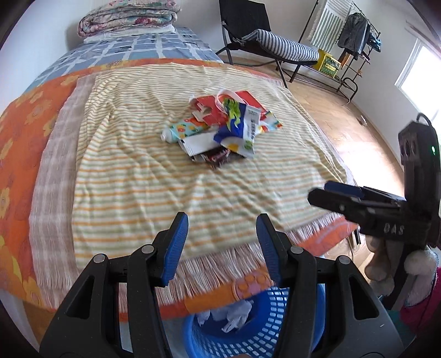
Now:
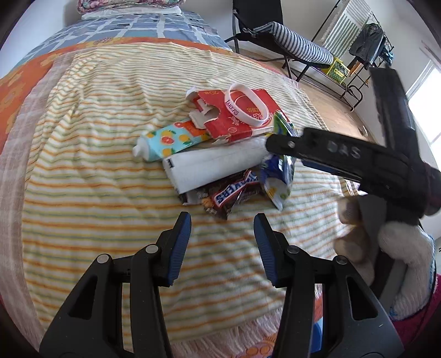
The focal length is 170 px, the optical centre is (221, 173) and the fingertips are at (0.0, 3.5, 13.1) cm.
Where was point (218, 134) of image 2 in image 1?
[212, 123]
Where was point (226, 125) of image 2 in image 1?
[217, 118]
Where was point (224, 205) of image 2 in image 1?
[218, 160]
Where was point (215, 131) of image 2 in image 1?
[210, 122]
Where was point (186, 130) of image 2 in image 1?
[191, 123]
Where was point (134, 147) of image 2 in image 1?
[161, 134]
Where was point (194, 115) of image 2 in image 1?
[195, 113]
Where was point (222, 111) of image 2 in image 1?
[214, 109]
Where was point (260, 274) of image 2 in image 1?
[247, 208]
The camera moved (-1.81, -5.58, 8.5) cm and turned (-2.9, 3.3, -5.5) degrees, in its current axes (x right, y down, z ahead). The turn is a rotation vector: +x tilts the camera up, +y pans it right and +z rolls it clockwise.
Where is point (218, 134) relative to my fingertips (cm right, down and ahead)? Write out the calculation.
Match in image 1: (212, 123)
Lens distortion: too large to triangulate
Depth by eye: about 16.6 cm
Right of the camera = (x - centre x) * depth / focal length = (218 - 221) * 16.6 / 170 = -0.3 cm
Down from the camera = (y - centre y) * depth / focal length = (134 - 173) * 16.6 / 170 = -3.8 cm
Offset = (right, down, depth) - fingertips = (-0.3, -3.8, 16.6) - (0.0, 3.5, 13.1) = (-0.3, -7.3, 3.5) cm
Between the fingers? no
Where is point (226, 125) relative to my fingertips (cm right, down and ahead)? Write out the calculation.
Match in image 1: (217, 118)
Lens distortion: too large to triangulate
Depth by eye: about 17.6 cm
Right of the camera: about 0.6 cm
Down from the camera: about -5.1 cm
Offset = (right, down, depth) - fingertips = (0.6, -5.1, 17.6) - (0.0, 3.5, 13.1) = (0.6, -8.6, 4.5) cm
Between the fingers? no
